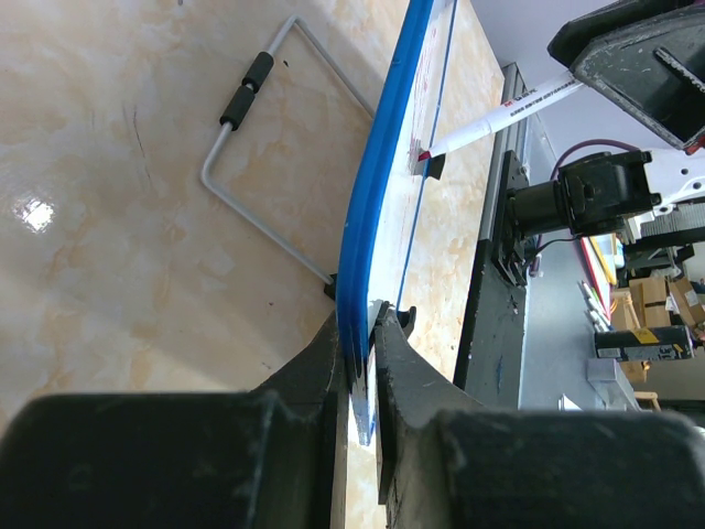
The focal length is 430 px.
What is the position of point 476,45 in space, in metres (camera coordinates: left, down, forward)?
(-0.164, -0.305, 0.593)

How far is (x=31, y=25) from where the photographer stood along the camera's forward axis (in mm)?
164

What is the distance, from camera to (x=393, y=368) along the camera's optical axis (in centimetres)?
9.9

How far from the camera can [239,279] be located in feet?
0.732

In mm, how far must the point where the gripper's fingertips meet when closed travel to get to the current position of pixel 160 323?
95

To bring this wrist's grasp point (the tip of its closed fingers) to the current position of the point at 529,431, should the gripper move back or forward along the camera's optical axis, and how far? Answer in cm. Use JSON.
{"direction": "back", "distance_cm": 11.6}

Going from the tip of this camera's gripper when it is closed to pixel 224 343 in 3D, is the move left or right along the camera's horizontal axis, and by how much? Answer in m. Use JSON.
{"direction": "left", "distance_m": 0.066}

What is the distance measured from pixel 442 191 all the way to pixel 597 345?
1.854 feet

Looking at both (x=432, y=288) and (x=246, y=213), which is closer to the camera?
(x=246, y=213)

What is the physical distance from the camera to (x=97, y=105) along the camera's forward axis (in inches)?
7.07

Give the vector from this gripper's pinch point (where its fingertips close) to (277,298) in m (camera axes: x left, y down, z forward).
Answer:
(0.046, -0.001, 0.092)

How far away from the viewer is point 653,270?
410.2 centimetres

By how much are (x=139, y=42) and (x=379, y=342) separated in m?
0.183

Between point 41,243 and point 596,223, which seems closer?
point 41,243

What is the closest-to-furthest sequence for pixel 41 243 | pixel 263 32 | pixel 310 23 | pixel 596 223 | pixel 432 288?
pixel 41 243, pixel 263 32, pixel 310 23, pixel 432 288, pixel 596 223

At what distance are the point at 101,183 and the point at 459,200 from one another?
0.358 m

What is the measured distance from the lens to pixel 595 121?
2.515ft

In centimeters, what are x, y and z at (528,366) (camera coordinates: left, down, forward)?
(-21.0, 12.5, 52.9)

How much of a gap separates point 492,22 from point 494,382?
1.803 feet

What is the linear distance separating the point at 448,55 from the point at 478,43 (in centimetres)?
12.9

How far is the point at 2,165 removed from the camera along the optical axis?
0.150 m

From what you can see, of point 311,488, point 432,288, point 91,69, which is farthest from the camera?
point 432,288

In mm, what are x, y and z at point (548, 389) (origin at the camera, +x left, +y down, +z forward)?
(-254, 166, 573)

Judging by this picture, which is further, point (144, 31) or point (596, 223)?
point (596, 223)

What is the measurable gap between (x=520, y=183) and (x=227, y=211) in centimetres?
48.5

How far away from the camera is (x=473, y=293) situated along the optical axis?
449 mm

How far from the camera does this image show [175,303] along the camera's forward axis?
194mm
